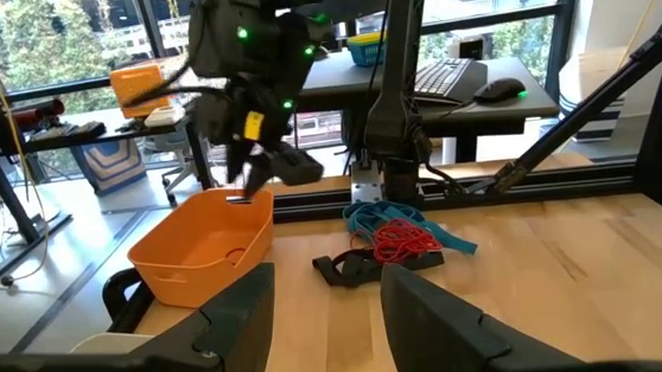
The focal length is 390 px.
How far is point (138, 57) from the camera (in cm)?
320.5
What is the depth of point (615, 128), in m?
2.70
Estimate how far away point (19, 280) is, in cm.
231.3
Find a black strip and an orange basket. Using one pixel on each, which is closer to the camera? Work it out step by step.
Black strip: at (44, 321), depth ≈ 191.3 cm
Orange basket: at (199, 250), depth ≈ 60.4 cm
Compare the depths: 60.4 < 191.3
Closer: orange basket
